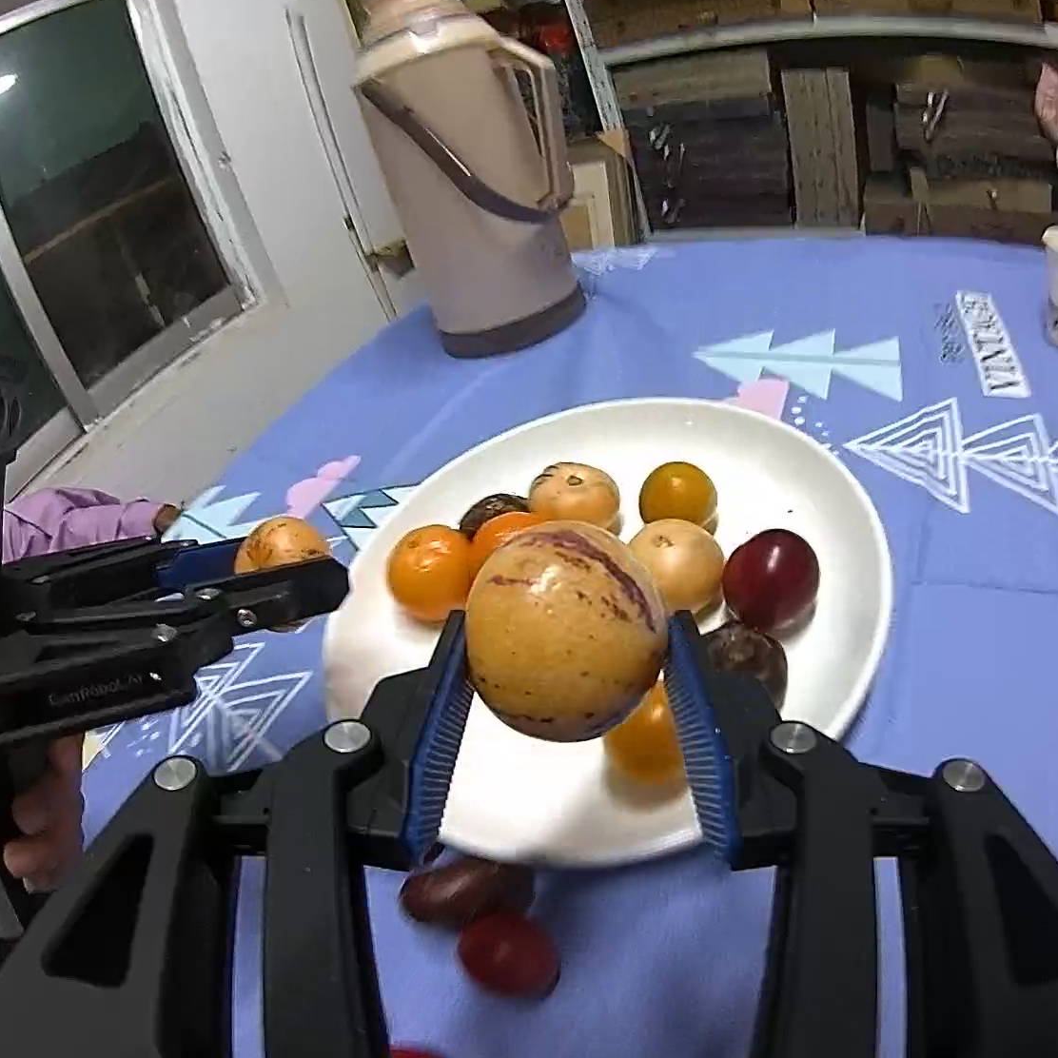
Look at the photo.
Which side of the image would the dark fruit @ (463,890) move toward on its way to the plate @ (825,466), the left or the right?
right

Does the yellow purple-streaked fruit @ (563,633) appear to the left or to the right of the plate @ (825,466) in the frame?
left

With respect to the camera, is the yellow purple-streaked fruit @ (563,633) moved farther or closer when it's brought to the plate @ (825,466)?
farther

